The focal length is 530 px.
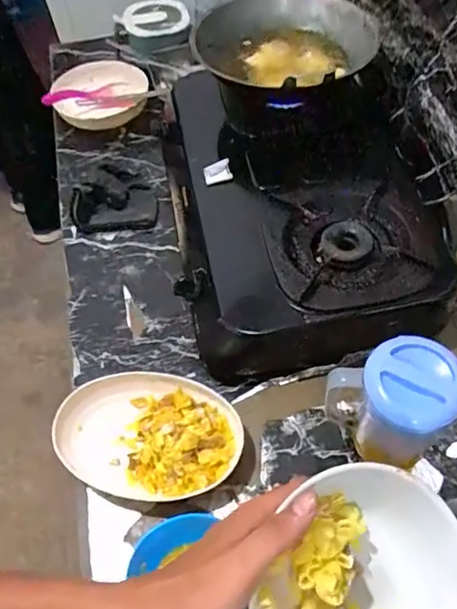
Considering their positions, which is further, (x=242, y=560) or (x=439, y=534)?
(x=439, y=534)

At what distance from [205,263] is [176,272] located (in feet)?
0.283

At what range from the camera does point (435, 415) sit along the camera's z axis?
0.501 m

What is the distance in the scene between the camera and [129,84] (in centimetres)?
113.0

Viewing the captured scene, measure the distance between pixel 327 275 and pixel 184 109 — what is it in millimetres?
513

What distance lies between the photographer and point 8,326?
1976 mm

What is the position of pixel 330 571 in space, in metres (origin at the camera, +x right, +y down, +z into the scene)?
(0.066, 0.172, 0.332)

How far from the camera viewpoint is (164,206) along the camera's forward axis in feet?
3.113

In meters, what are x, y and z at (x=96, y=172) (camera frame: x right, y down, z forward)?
(-0.235, -0.235, 0.978)

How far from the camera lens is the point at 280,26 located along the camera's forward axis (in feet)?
3.082

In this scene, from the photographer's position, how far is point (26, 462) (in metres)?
1.630

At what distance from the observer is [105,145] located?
1102 millimetres

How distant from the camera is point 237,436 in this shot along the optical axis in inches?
26.33

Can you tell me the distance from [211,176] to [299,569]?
63.2cm

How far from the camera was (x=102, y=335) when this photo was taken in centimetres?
80.8

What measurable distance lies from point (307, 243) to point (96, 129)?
59.9 centimetres

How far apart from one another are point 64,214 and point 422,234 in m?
0.609

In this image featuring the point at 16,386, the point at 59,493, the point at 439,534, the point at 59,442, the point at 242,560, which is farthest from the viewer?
the point at 16,386

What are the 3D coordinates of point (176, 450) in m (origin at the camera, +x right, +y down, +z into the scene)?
(-0.063, 0.180, 0.656)

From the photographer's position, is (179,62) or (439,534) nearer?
(439,534)

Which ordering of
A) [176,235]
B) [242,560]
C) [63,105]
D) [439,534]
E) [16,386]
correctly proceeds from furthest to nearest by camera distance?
[16,386] > [63,105] > [176,235] > [439,534] > [242,560]

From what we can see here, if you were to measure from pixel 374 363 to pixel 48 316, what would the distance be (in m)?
1.641

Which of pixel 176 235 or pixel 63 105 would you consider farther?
pixel 63 105
